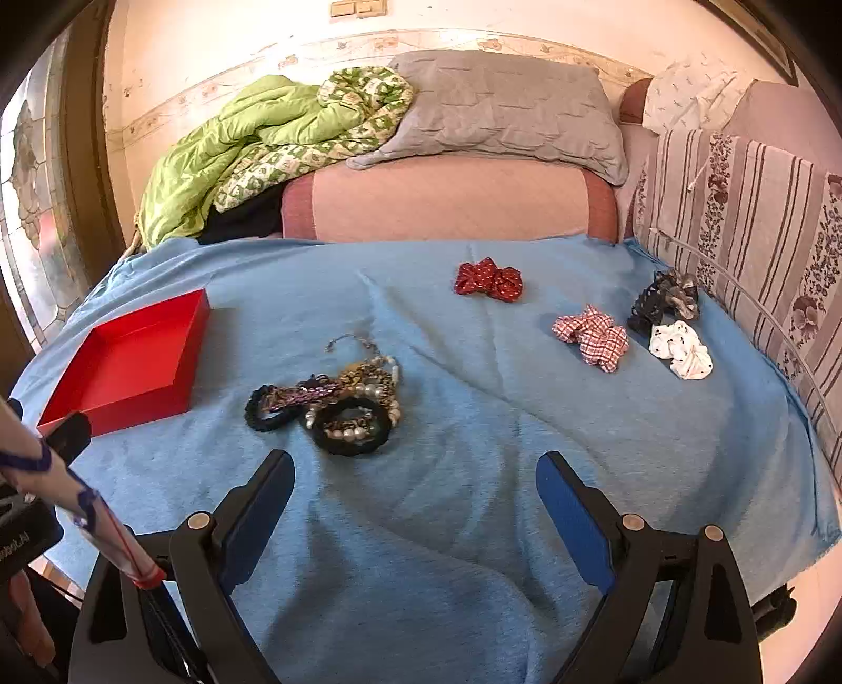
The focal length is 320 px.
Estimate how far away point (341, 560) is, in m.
0.153
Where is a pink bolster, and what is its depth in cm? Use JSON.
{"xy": [448, 200], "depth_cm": 62.5}
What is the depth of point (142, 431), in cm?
23.0
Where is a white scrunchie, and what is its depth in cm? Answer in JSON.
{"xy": [682, 350], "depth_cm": 26.1}
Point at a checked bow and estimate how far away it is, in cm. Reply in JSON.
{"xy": [592, 337], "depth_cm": 29.0}
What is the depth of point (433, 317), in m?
0.378
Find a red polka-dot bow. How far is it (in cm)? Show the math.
Pixel: (490, 280)
Edge pixels: (456, 273), (523, 284)
Size in the image = √((523 - 456)² + (284 - 273)²) = 68 px
Physical size ≈ 9.2 cm
Distance = focal length · physical size / size in the image = 320 · 9.2 / 68 = 43.3 cm
